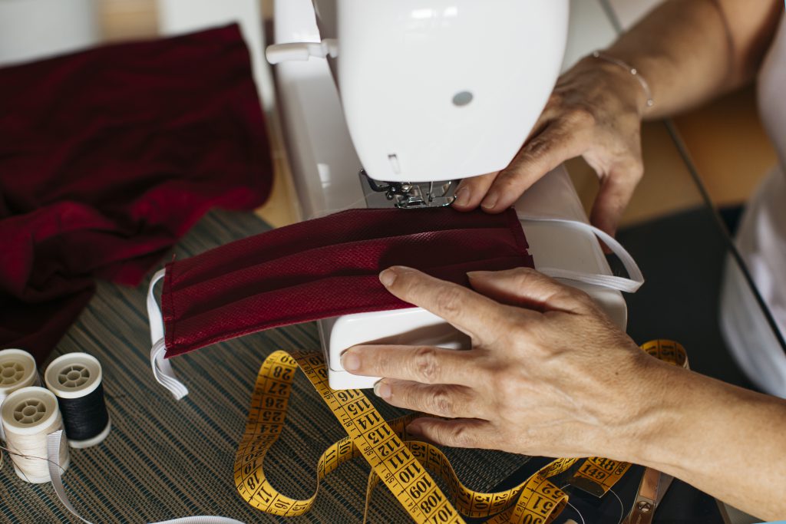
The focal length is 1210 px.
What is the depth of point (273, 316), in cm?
61.0
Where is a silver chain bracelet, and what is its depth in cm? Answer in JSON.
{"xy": [629, 70], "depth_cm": 76.0}
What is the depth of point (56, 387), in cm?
61.4
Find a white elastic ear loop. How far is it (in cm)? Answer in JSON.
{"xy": [160, 346], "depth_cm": 62.2}
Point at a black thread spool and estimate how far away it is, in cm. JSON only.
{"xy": [79, 397], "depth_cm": 61.2}
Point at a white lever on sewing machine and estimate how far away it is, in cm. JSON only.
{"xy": [302, 51], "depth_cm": 61.3}
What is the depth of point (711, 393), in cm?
58.9
